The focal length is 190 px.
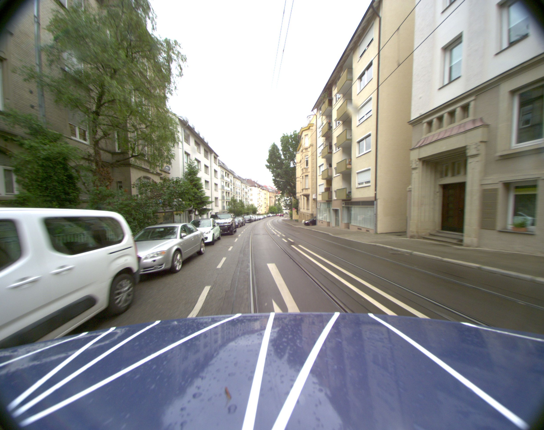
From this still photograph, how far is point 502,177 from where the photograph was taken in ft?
22.5

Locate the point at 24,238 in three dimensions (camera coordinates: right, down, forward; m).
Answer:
(-2.66, 0.23, 2.04)

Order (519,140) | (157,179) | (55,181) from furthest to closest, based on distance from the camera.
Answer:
(157,179) → (55,181) → (519,140)

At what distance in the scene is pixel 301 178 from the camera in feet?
140

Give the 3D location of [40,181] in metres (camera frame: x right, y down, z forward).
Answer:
(-10.46, -1.59, 8.59)

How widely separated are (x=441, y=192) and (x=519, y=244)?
3.97m

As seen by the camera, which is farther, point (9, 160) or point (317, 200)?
point (317, 200)

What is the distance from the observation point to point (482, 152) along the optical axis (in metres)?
7.26

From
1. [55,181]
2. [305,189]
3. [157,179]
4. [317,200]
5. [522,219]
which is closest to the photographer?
[522,219]

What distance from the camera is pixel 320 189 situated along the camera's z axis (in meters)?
26.7

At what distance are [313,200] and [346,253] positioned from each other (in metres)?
24.0

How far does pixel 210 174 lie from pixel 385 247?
115 feet

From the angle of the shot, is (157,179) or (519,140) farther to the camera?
(157,179)

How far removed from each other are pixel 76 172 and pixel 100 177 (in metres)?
1.05

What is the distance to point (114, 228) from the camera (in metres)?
3.44

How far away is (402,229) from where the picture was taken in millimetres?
13957

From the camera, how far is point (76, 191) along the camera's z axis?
10392mm

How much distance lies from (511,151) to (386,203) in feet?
23.4

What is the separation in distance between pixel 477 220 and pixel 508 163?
2170 mm

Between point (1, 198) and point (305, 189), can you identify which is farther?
point (305, 189)

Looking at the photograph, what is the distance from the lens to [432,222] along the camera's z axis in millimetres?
9941

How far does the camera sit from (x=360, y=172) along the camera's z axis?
52.2 feet

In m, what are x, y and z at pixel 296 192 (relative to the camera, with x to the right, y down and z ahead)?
(6.08, -6.25, 49.16)
